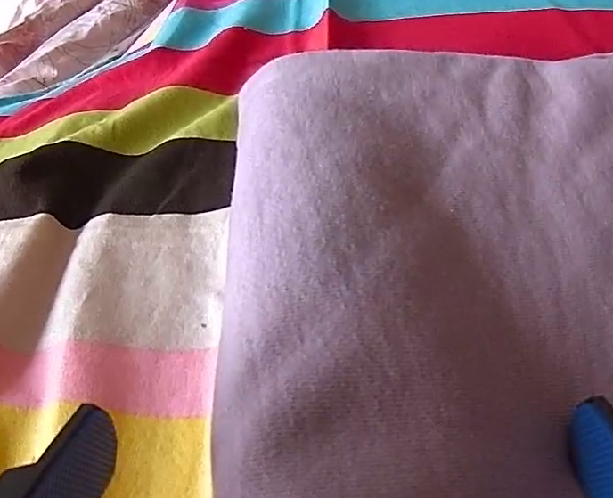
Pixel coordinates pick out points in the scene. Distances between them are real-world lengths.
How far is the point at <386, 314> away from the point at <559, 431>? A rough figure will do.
Roughly 4 cm.
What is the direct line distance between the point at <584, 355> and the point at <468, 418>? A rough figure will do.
Roughly 3 cm.
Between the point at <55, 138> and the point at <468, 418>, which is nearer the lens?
The point at <468, 418>.
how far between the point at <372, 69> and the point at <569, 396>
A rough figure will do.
Roughly 11 cm.
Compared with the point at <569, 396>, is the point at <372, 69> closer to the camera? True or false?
False.
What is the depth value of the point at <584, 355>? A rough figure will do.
Roughly 11 cm.
